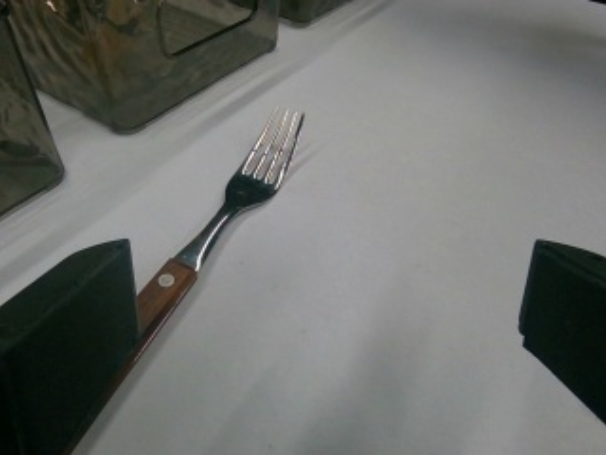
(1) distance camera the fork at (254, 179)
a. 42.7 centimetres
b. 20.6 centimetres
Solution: b.
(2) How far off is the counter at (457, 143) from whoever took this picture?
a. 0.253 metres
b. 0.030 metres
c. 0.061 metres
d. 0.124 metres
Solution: a.
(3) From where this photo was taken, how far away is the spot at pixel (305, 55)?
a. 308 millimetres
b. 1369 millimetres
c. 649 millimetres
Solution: a.
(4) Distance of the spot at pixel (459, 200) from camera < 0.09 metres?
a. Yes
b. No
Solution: b.
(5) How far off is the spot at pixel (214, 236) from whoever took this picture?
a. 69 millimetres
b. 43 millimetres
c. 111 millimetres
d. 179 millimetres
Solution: d.
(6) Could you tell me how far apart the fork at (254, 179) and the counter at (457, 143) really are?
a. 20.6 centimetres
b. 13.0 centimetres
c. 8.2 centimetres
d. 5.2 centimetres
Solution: b.
